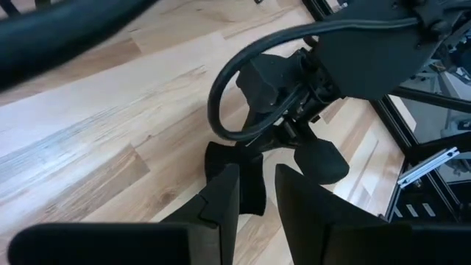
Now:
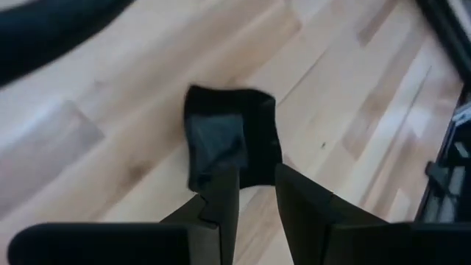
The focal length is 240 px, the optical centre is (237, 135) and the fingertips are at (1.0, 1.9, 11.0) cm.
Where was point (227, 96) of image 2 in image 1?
[233, 151]
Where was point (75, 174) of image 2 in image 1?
[128, 194]
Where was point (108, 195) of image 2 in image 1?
[147, 211]
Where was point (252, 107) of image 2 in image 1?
[246, 159]
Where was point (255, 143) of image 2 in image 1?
[250, 184]
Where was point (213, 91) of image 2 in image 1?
[223, 146]
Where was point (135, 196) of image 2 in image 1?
[165, 213]
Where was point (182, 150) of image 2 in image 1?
[199, 183]
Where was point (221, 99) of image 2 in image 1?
[229, 152]
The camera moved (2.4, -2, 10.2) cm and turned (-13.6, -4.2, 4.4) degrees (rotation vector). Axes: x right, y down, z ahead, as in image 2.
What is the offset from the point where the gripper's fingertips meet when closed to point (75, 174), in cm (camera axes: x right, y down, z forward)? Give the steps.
In image 1: (128, 194)
Lens distortion: small
Corrected for the turn = (128, 194) rotated by (13.6, 4.2, -4.4) degrees = (154, 142)
Disparity in x = 154 - 75 = 79 px
Pixels from centre = 154 - 237 = -83 px
Depth = (focal length * move right - pixels from centre * move ahead) / disparity = (240 * 2.4 - (-83) * 10.2) / 79 = (576 - (-846.6)) / 79 = 1422.6 / 79 = 18.0 cm
Right of the camera ≈ -12.3 cm
Down from the camera ≈ 3.0 cm
Offset = (right, down, depth) - fingertips = (-12.3, 3.0, 18.0) - (1.0, 1.9, 11.0) = (-13.3, 1.1, 7.0) cm
Would the fingertips close on that exact spot? no
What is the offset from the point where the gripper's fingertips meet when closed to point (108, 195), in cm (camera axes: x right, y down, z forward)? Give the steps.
In image 1: (147, 211)
Lens distortion: small
Corrected for the turn = (147, 211) rotated by (13.6, 4.2, -4.4) degrees = (174, 156)
Disparity in x = 174 - 108 = 66 px
Pixels from centre = 174 - 237 = -63 px
Depth = (focal length * move right - pixels from centre * move ahead) / disparity = (240 * 2.4 - (-63) * 10.2) / 66 = (576 - (-642.6)) / 66 = 1218.6 / 66 = 18.5 cm
Right of the camera = (x - centre x) * depth / focal length = (108 - 237) * 18.5 / 240 = -9.9 cm
Down from the camera = (y - centre y) * depth / focal length = (195 - 135) * 18.5 / 240 = 4.6 cm
Offset = (right, down, depth) - fingertips = (-9.9, 4.6, 18.5) - (1.0, 1.9, 11.0) = (-10.9, 2.7, 7.5) cm
Would the fingertips close on that exact spot? no
